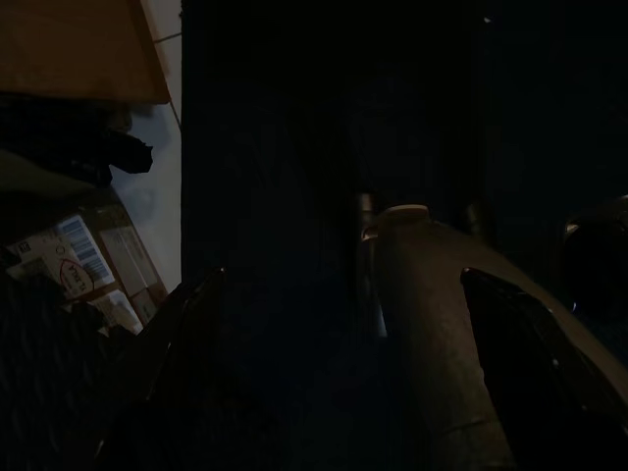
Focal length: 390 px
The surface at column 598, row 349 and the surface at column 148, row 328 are 5.8 inches apart.
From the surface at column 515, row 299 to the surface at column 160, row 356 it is 2.9 inches.
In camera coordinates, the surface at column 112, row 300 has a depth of 17.8 inches.
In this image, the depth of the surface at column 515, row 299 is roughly 3.5 inches.
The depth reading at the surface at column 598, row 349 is 5.4 inches.
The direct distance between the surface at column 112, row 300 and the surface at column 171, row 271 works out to 6.0 inches.
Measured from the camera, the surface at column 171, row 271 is 23.7 inches away.
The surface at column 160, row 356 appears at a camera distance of 2.9 inches.
